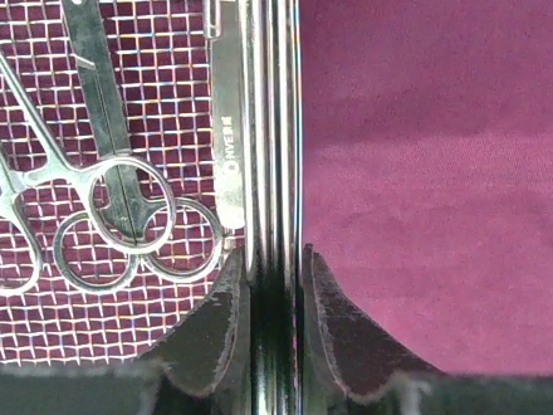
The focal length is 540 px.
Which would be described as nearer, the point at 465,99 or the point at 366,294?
the point at 465,99

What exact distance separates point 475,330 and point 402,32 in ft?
0.397

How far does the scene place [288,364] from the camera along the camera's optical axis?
0.126 m

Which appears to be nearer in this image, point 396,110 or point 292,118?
point 292,118

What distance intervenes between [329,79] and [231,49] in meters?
0.033

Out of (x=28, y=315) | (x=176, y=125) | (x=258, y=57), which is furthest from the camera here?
(x=28, y=315)

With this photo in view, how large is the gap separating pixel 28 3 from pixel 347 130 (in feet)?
0.337

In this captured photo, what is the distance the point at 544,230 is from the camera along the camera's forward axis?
0.651ft

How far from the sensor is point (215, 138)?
17.0cm

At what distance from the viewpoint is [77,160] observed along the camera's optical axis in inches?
6.72

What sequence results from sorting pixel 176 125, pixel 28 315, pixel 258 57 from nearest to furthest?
1. pixel 258 57
2. pixel 176 125
3. pixel 28 315

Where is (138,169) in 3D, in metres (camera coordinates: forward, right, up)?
(0.173, -0.044, 0.012)

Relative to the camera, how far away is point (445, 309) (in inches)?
8.30

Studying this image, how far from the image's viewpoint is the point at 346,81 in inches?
6.82

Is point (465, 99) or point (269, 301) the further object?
point (465, 99)

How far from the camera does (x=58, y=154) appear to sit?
17.0 cm

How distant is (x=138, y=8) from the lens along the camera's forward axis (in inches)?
6.08

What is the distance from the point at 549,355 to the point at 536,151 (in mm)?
91

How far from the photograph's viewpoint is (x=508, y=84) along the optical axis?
176 millimetres

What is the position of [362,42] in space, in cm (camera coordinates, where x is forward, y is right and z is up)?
(16.9, 2.7, 5.2)

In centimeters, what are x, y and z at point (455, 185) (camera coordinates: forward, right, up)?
(19.0, 6.3, 0.8)

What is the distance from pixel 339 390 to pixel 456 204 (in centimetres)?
14.6
